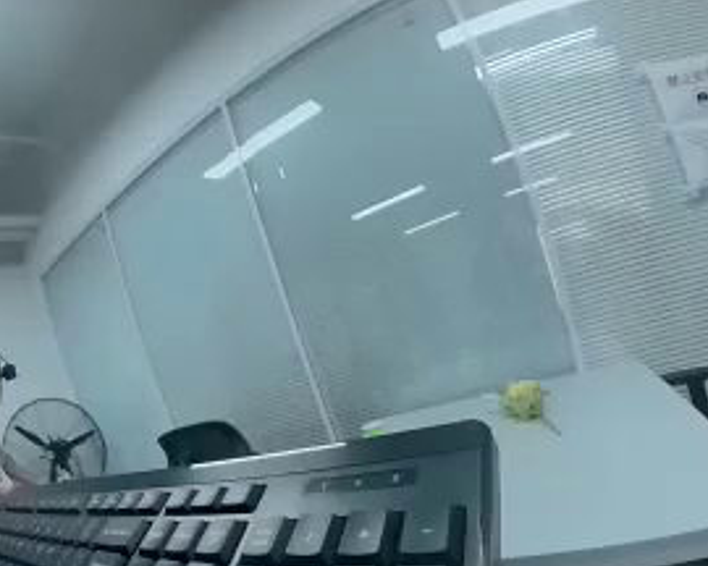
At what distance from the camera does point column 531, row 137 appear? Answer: 1.28 m.
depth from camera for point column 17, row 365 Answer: 2.36 m.
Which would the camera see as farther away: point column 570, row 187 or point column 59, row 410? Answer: Point column 59, row 410.
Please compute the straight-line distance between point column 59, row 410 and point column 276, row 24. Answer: 2.62 m.
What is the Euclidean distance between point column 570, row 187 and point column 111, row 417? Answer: 2.92 m.
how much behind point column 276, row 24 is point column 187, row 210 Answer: 0.28 m.
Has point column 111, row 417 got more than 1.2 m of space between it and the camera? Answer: Yes.
